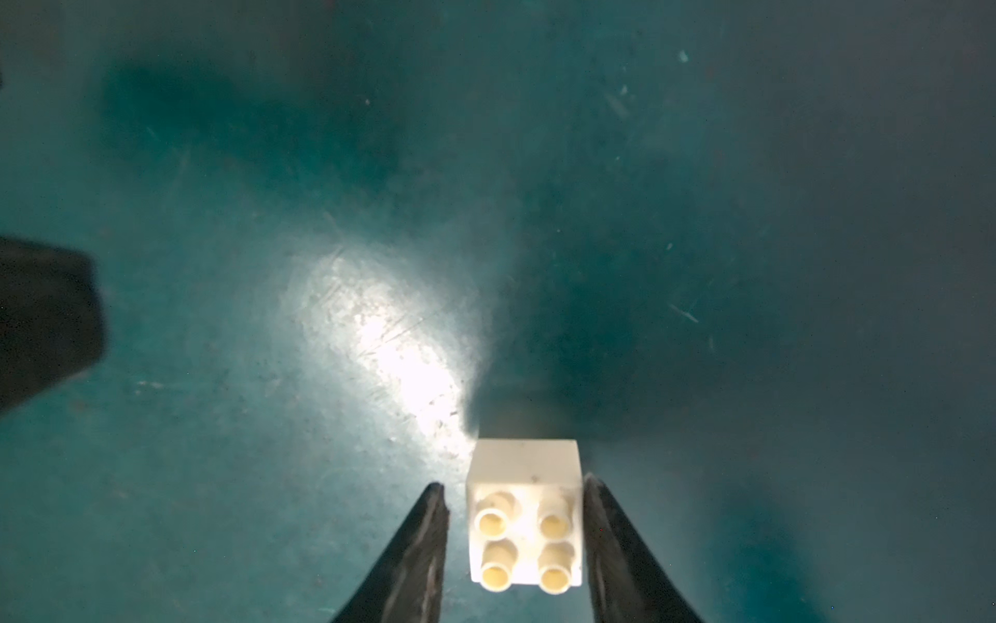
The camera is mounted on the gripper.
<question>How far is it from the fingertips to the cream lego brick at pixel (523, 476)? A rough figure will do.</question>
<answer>Estimated at 1 centimeter.</answer>
